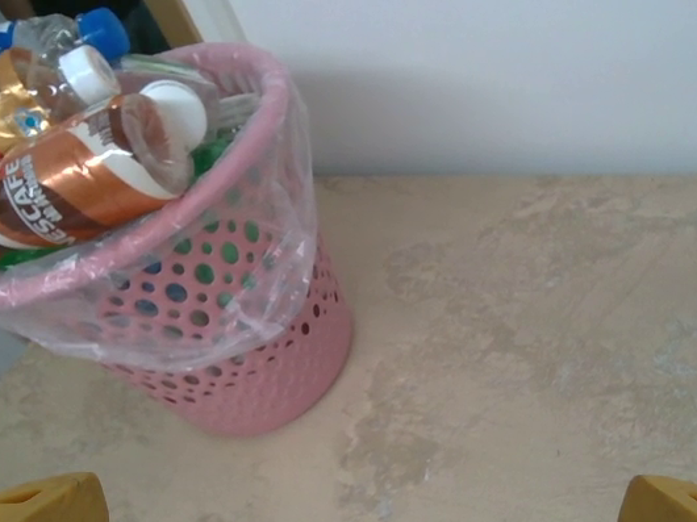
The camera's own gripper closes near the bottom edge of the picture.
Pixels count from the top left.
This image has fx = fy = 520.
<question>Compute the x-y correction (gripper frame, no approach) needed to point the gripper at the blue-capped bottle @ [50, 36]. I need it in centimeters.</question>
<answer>20.0 centimeters to the left, 8.2 centimeters up</answer>
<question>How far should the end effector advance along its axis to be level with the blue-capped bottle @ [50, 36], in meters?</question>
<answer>0.298 meters</answer>
